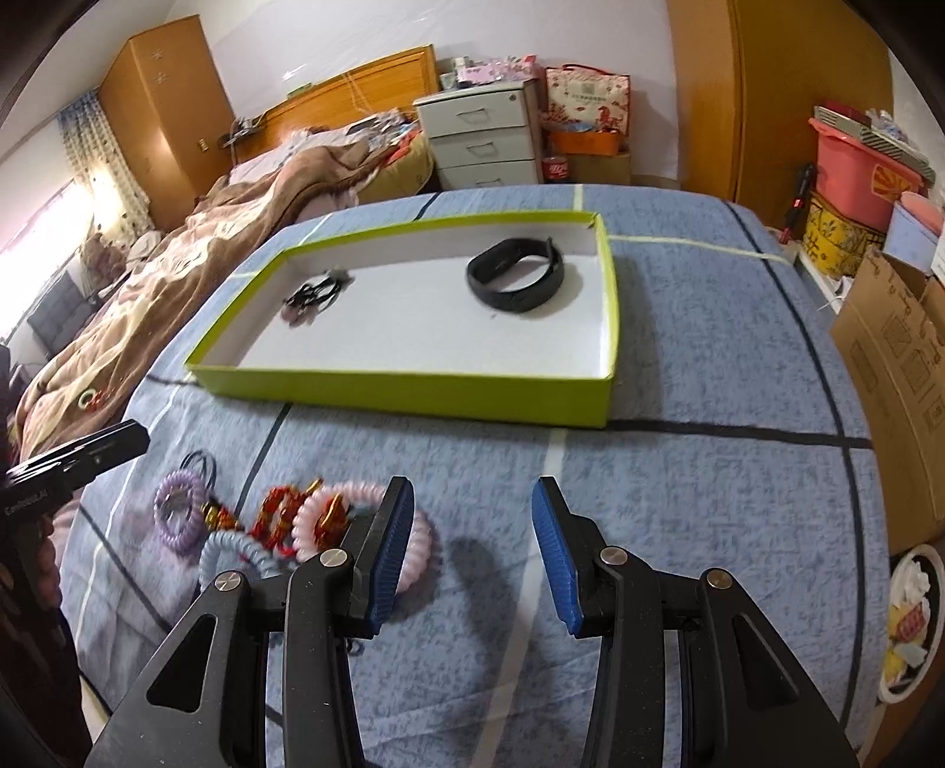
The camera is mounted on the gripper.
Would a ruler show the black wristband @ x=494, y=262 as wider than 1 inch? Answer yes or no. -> Yes
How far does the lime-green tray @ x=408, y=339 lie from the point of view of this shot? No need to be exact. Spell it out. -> Eight inches
